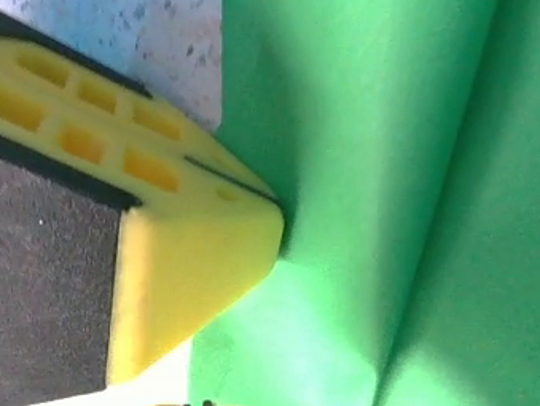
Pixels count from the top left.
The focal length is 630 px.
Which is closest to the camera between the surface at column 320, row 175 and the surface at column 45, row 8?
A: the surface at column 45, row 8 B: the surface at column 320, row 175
B

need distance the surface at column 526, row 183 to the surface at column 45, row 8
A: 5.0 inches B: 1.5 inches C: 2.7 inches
A

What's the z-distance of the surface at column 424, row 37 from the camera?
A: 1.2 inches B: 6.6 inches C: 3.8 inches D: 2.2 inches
C

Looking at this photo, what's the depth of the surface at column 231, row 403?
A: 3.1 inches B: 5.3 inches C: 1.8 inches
B

